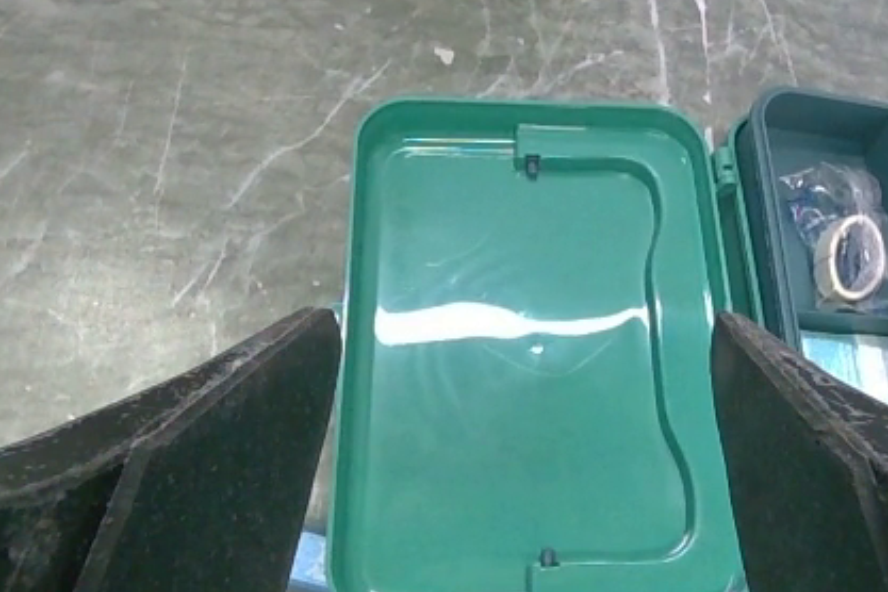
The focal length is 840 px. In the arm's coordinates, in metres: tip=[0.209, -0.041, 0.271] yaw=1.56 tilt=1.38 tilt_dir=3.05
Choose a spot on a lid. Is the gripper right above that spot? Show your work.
Lid: at (497, 248)
Spot straight below the gripper: (373, 510)
Error right in the picture ≈ 0.041 m
Error up in the picture ≈ 0.111 m
Picture right, in the arm's axes = (cos(yaw), sin(yaw)) = (cos(1.56), sin(1.56)) = (0.011, 1.000)
Picture up, in the arm's axes = (-sin(yaw), cos(yaw)) = (-1.000, 0.011)
Move = error right · picture right + error up · picture up = 0.041 · (0.011, 1.000) + 0.111 · (-1.000, 0.011) = (-0.111, 0.042) m
New position = tip + move = (0.209, -0.041) + (-0.111, 0.042) = (0.098, 0.001) m
Length of the move = √((-0.111)² + 0.042²) = 0.119 m
Lined up (within 0.02 m)? 0.119 ≥ 0.02, so no
